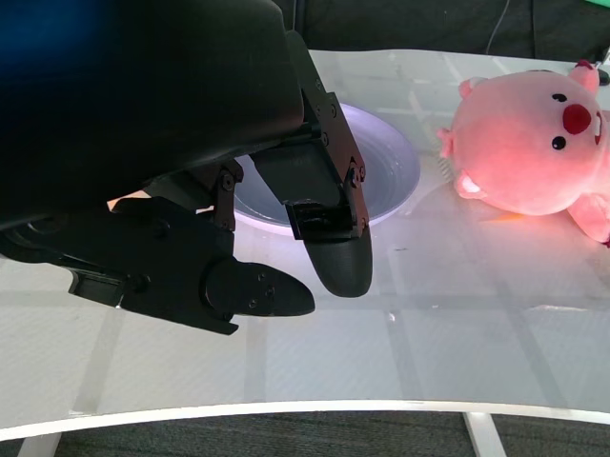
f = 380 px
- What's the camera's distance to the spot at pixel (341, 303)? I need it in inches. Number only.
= 10
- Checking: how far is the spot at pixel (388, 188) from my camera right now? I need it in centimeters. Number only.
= 32
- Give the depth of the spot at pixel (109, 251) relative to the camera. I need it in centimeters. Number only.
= 8
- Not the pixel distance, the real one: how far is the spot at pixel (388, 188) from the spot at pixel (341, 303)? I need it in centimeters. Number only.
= 12
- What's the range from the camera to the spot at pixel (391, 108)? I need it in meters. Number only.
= 0.45
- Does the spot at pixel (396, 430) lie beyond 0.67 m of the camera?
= Yes
